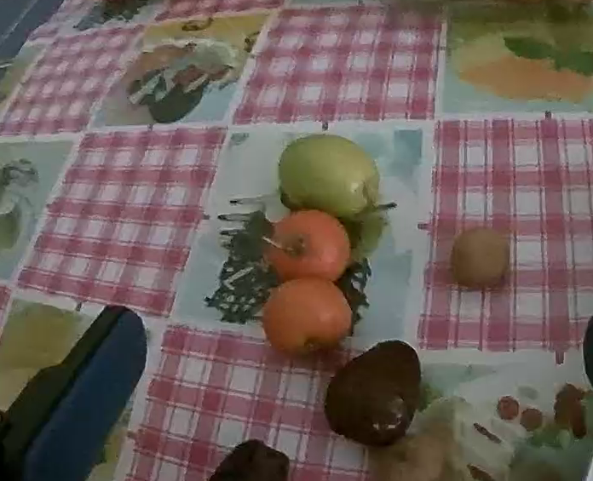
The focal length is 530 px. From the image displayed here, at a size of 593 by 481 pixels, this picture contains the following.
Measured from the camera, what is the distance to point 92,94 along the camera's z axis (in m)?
0.377

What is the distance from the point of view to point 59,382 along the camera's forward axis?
0.085m

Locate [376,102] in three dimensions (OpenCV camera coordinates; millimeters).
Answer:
(45, -78, 286)

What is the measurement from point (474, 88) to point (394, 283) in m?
0.122

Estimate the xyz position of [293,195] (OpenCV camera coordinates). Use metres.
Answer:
(-0.001, -0.021, 0.249)

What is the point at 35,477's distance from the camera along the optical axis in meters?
0.069

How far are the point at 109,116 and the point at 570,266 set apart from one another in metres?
0.314

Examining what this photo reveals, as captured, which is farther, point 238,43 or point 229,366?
point 238,43

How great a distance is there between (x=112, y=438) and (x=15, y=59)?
40.8cm

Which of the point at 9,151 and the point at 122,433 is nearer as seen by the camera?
the point at 122,433

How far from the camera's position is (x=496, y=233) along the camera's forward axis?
0.212 m

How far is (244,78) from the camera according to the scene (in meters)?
0.331

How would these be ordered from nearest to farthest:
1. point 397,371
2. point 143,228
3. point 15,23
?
point 397,371
point 143,228
point 15,23

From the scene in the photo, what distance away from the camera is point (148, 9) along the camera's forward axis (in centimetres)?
43.0

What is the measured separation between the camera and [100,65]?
0.394 m

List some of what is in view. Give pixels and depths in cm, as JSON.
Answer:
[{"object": "green apple", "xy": [327, 175], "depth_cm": 23.6}, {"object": "kiwi", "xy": [480, 256], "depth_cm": 20.8}, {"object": "dark avocado", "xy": [374, 391], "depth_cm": 18.9}]

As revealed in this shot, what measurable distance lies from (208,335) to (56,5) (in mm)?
460

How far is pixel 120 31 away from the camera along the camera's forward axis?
1.369ft
